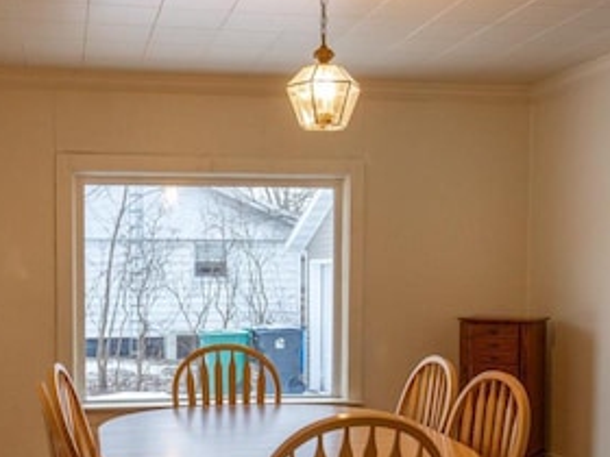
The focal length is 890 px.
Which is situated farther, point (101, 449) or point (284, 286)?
point (284, 286)

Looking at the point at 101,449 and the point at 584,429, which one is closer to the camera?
the point at 101,449

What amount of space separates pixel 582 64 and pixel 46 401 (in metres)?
3.64

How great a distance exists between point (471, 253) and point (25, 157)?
2652mm

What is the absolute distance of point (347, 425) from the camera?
2.03 m

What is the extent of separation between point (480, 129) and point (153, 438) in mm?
3288

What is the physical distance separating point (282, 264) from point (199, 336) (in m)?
0.66

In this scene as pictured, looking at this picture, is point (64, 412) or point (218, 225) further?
point (218, 225)

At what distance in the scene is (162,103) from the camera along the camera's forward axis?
5.04 meters

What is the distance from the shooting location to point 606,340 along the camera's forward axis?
473 centimetres

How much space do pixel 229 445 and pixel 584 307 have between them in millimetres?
2780

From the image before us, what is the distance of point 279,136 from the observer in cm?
520

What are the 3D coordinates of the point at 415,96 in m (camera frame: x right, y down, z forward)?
(0.63, -0.76, 5.40)

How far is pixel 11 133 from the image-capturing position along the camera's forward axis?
15.8ft

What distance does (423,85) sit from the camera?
211 inches

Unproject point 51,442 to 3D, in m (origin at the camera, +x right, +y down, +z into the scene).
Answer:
(-0.71, 0.60, 2.39)

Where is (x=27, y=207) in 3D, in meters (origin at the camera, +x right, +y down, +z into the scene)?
(-1.52, -0.11, 4.80)

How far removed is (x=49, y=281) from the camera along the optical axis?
4812 mm

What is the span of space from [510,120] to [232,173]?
5.65ft

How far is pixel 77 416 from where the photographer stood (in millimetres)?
2774

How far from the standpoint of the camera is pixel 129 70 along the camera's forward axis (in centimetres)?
489
